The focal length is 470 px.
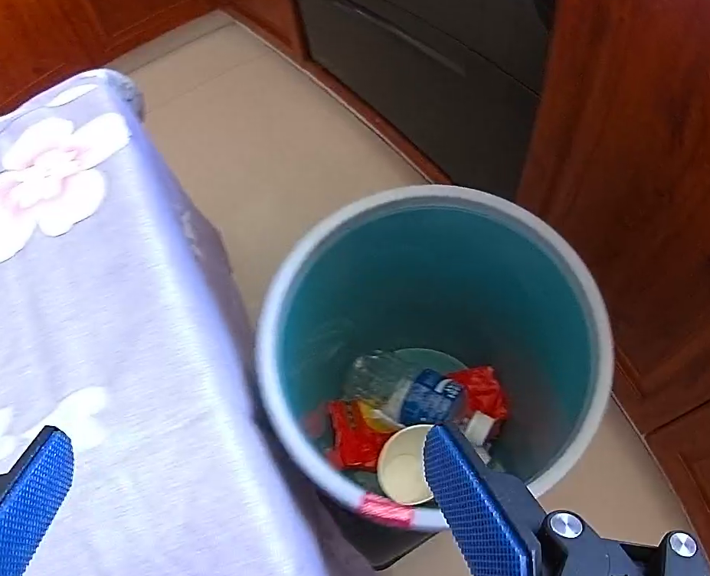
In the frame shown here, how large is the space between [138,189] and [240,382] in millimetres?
157

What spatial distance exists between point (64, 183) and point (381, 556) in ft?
1.704

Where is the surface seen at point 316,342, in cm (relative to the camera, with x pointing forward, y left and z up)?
(39.3, 3.2, -4.6)

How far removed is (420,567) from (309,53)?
0.998 m

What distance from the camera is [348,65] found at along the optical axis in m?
0.839

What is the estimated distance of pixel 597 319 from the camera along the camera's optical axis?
28.1 cm

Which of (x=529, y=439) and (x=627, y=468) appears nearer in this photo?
(x=529, y=439)

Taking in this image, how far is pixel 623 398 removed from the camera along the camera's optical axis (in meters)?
0.577

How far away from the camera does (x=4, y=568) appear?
2.25 inches

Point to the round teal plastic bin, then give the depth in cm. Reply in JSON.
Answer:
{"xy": [440, 299], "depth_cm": 44.5}

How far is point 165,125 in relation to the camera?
105.1 centimetres

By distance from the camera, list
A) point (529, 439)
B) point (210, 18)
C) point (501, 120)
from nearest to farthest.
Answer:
point (529, 439) → point (501, 120) → point (210, 18)

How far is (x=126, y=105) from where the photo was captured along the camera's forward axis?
38.3cm

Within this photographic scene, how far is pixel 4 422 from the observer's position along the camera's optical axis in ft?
0.698

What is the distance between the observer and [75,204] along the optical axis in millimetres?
295

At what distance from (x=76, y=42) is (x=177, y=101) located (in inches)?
14.58

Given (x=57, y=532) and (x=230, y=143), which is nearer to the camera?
(x=57, y=532)

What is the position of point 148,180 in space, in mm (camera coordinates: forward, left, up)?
(314, 148, 80)
